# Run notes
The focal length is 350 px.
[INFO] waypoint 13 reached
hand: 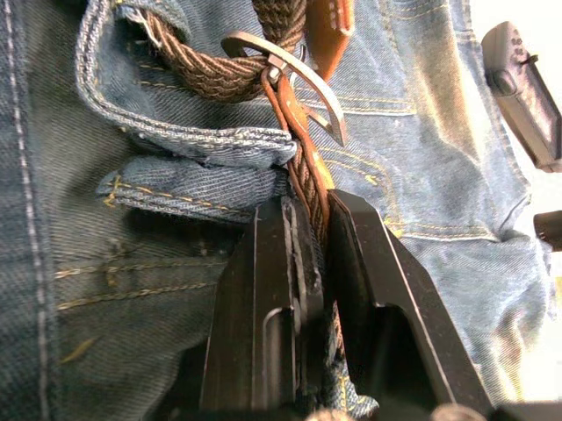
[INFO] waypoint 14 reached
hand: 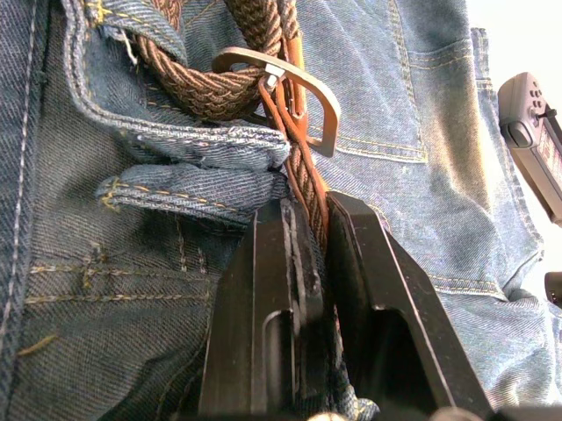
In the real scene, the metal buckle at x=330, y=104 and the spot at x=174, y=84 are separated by 4.5 cm, point to point.
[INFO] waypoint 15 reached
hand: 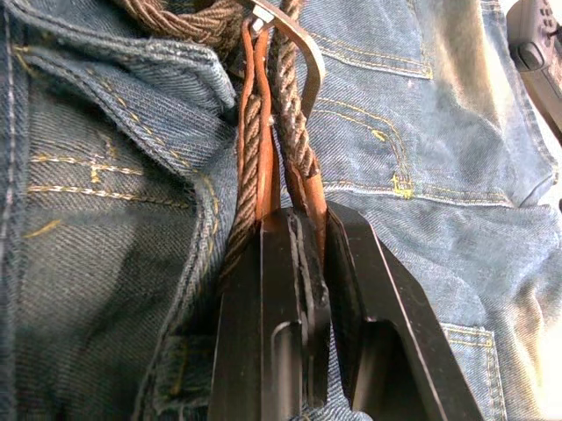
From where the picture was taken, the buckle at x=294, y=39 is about 8.9 cm away.
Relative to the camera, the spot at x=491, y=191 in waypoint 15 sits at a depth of 23.6 cm.
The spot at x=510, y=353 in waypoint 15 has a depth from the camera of 20.1 cm.
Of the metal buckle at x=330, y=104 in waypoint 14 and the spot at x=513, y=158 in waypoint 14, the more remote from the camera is the spot at x=513, y=158 in waypoint 14.
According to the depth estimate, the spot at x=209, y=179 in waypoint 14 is 8.6 cm from the camera.
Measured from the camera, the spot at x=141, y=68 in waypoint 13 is 10.3 cm away.
